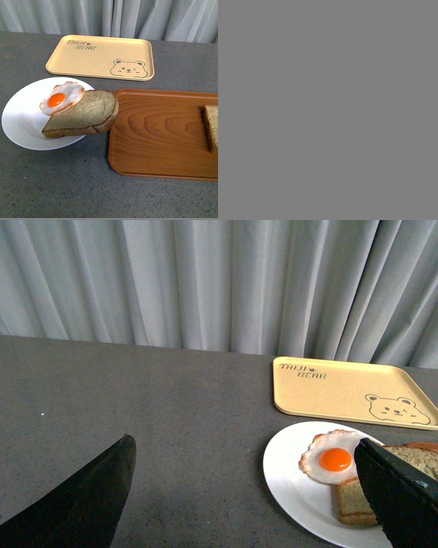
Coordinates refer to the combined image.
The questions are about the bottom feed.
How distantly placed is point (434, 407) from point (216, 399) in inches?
16.58

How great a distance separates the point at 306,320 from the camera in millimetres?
639

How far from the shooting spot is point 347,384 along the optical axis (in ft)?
1.97

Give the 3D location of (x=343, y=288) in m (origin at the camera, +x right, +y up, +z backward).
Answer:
(0.270, 0.216, -0.585)

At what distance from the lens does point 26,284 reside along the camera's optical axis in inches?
27.34

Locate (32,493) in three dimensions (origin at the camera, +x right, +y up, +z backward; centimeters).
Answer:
(-24.5, -13.8, -35.5)

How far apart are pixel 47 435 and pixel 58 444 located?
0.04 meters

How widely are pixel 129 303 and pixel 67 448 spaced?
0.39 meters

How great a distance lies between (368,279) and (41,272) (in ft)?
2.48

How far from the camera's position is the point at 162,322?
72.2 cm

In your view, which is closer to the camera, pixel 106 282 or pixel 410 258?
pixel 410 258

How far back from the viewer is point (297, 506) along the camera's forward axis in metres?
0.33

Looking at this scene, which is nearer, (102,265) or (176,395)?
(176,395)

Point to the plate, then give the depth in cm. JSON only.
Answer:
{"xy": [288, 487], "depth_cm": 35.6}

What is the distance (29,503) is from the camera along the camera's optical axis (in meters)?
0.34

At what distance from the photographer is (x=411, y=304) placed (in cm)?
59.0

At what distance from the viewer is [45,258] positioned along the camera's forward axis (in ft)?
2.15

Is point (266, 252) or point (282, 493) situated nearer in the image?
point (282, 493)
